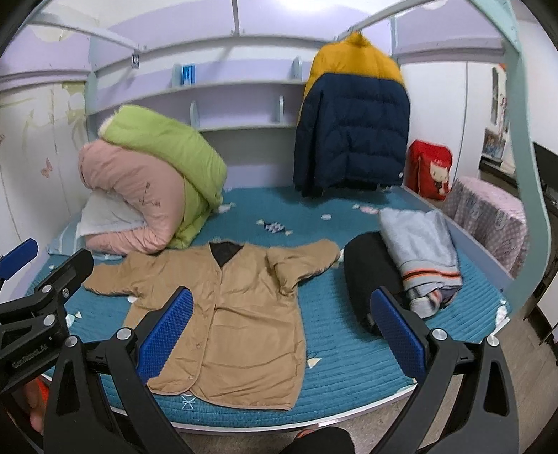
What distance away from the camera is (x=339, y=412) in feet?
1.038

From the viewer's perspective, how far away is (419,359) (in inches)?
2.39

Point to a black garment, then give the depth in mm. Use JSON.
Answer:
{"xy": [373, 276], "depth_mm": 475}

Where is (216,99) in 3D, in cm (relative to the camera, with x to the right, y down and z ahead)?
(-34.4, -70.6, 104.3)

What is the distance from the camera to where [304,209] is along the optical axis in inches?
43.64

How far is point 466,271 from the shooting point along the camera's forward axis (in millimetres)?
634

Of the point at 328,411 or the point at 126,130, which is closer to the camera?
the point at 328,411

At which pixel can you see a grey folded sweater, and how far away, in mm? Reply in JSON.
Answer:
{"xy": [419, 251], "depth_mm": 444}

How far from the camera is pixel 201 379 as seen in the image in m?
0.363

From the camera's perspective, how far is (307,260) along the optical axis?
0.676 m

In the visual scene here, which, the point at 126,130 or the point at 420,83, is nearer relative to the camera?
the point at 126,130

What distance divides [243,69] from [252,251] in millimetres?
996

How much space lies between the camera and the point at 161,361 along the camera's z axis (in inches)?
2.98

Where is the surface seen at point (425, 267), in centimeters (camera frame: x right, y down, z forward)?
(32.4, 9.0, 40.7)

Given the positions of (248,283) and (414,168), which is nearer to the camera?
(248,283)

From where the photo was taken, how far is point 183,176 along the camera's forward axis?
0.781m

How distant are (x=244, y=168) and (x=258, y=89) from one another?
0.484 meters

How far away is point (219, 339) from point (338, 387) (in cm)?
29.3

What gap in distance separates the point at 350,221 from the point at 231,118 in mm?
842
